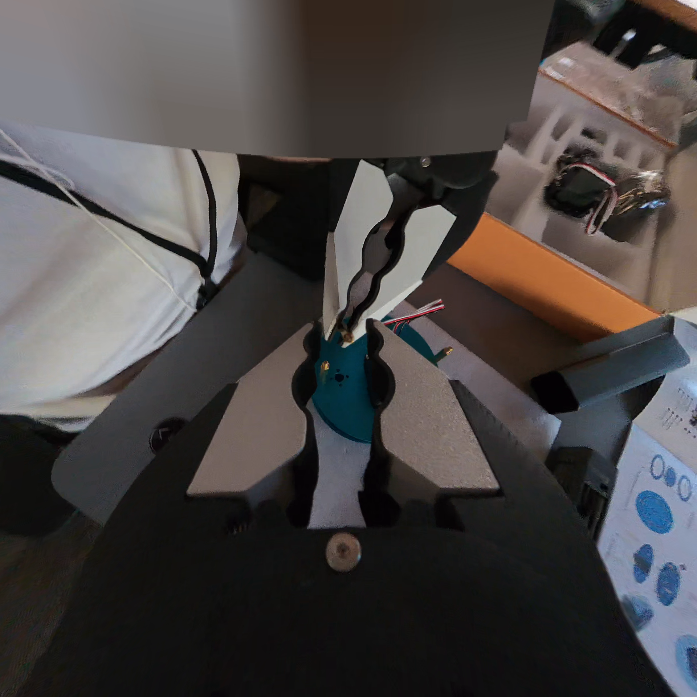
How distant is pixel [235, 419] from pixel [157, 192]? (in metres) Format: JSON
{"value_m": 0.266}
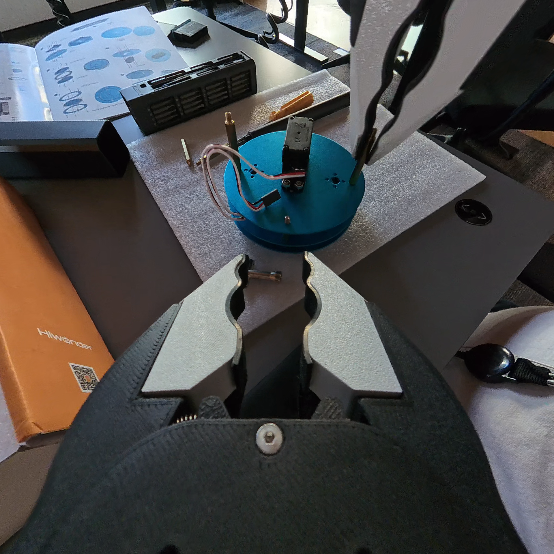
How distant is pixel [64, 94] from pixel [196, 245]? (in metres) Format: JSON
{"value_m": 0.342}
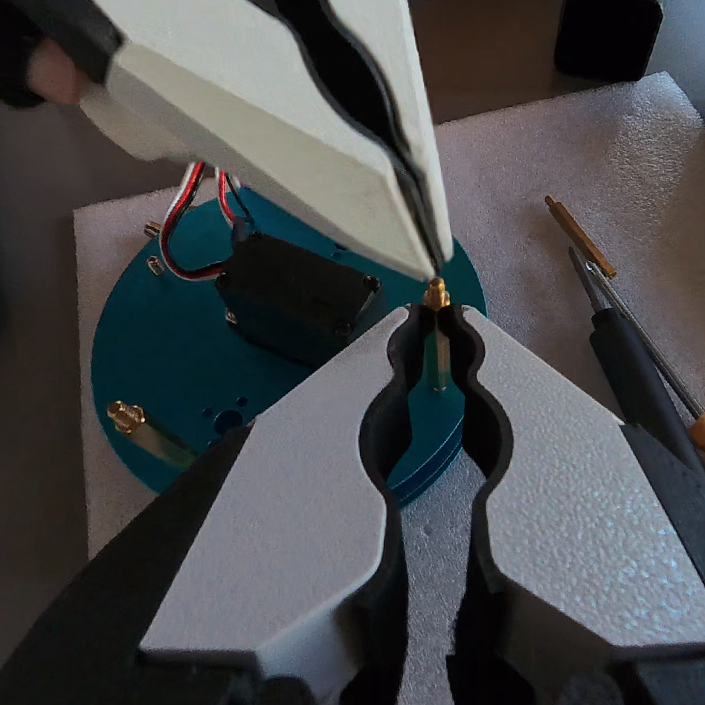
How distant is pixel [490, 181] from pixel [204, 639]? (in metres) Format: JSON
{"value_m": 0.231}
